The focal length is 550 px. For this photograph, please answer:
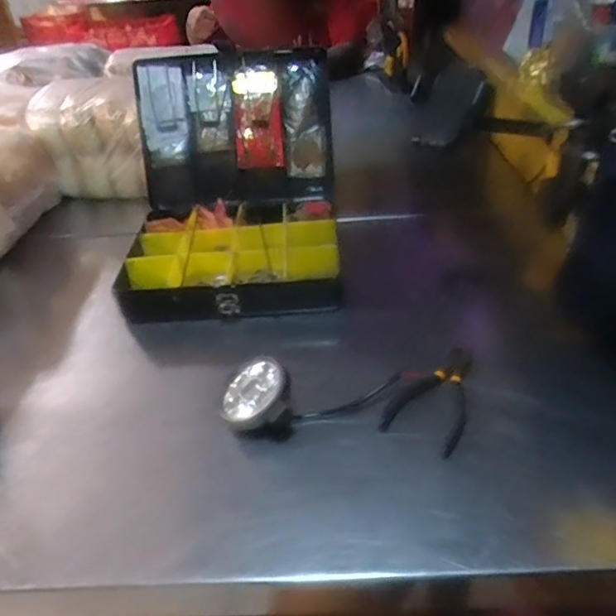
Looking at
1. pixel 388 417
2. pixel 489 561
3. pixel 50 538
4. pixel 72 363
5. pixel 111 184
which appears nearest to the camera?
pixel 489 561

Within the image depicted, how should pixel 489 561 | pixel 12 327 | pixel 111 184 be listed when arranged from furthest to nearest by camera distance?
1. pixel 111 184
2. pixel 12 327
3. pixel 489 561

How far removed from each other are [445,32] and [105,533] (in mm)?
1176

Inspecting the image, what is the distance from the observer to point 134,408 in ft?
2.018

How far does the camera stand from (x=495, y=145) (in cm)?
105.8

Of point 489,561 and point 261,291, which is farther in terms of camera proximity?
point 261,291

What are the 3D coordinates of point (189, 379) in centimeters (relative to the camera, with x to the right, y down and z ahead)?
(-13.9, 8.4, 64.6)

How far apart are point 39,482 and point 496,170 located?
3.193 ft

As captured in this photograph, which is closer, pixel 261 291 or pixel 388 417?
pixel 388 417

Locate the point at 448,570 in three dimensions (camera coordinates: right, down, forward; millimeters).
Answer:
(110, 206, 434)

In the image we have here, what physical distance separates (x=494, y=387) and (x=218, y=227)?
1.515 feet

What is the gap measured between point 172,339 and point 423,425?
0.341 metres

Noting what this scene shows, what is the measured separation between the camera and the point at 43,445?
576mm

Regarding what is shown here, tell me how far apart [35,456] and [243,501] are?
0.226 meters

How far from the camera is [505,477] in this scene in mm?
502

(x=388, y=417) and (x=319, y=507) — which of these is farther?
(x=388, y=417)

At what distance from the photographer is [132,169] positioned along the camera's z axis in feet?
3.295

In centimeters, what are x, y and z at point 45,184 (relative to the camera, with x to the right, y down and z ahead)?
(-46.7, -22.1, 98.5)

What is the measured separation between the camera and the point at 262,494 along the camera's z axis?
51.6 cm

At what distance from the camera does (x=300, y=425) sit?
0.565 metres

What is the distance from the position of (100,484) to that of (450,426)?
0.348m

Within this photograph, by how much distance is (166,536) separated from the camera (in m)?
0.483

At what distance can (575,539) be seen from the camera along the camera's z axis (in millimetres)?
448
